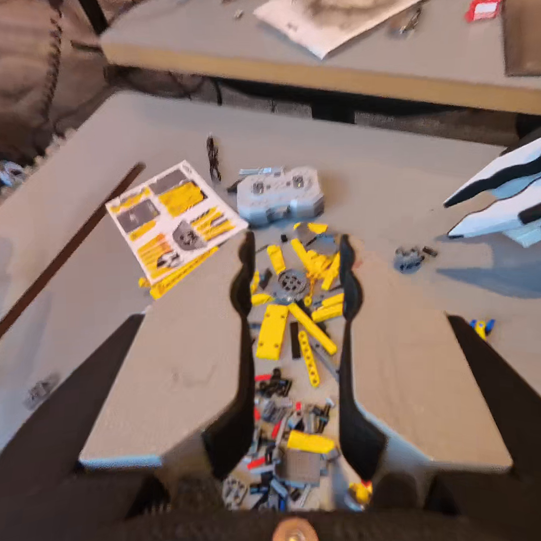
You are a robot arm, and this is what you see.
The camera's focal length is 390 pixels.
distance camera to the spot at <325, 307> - 39.6 cm
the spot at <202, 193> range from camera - 53.6 cm
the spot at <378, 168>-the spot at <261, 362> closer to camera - the spot at <261, 362>
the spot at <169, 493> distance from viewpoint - 6.6 cm
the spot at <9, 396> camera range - 41.9 cm
